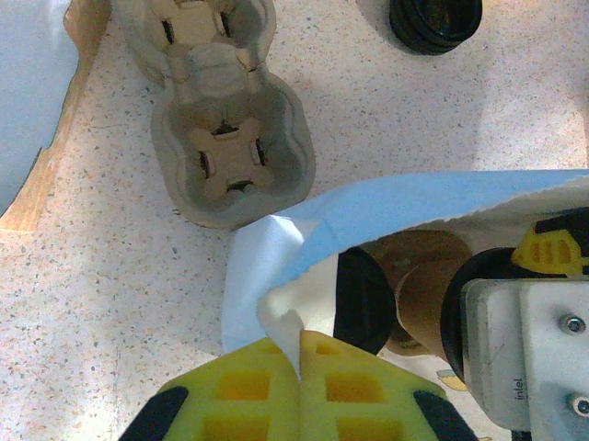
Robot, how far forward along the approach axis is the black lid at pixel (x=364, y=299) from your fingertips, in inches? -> 5 inches
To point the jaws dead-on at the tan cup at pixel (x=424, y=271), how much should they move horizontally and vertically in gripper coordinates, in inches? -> Right 4 inches, down 3 inches
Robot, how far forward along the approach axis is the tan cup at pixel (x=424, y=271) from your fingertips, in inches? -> 6 inches
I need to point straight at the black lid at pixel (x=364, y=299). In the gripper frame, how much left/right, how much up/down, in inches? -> Right 2 inches, down 3 inches
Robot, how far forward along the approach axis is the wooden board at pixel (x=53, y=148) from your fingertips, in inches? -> 8 inches
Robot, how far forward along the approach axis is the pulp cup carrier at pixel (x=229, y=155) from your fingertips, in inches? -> 8 inches
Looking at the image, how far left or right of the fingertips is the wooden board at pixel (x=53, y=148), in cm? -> Left 19 centimeters
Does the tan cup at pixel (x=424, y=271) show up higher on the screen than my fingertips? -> Yes
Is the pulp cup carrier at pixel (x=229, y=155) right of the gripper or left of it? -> Left
